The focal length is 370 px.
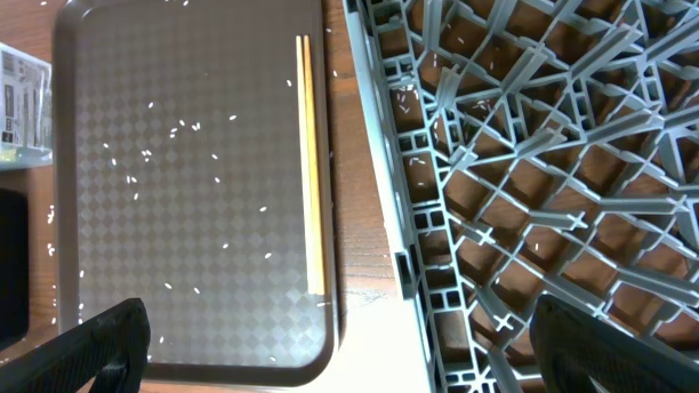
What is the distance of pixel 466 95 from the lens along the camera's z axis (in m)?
0.31

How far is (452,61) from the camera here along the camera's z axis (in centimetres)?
31.6

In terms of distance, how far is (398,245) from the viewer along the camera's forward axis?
232mm

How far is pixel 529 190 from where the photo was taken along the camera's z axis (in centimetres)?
30.7

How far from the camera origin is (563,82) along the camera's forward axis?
29.7 cm

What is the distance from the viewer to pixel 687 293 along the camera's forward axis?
24.9 centimetres

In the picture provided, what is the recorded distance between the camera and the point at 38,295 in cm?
40.1

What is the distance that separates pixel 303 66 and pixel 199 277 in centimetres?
22.7

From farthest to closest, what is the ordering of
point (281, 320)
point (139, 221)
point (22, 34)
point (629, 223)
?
point (22, 34) > point (139, 221) > point (281, 320) > point (629, 223)

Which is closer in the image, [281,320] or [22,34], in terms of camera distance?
[281,320]

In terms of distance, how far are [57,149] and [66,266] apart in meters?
0.13

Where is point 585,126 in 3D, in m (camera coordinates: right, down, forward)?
(0.187, -0.056, 0.295)

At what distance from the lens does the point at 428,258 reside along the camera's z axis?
1.043ft

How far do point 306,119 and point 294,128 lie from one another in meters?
0.01

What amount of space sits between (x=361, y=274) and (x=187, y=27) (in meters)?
0.30

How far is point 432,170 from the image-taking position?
0.32 metres

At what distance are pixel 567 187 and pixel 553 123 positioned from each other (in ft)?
0.17

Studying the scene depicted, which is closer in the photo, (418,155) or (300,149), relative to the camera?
(418,155)

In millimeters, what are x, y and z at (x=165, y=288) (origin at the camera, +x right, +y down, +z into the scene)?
(-185, 92, 369)

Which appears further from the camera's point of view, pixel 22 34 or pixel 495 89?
pixel 22 34

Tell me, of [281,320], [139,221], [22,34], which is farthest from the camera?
[22,34]

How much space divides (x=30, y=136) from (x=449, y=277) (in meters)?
0.43

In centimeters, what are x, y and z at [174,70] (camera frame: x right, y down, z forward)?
(-18.0, -12.9, 37.3)
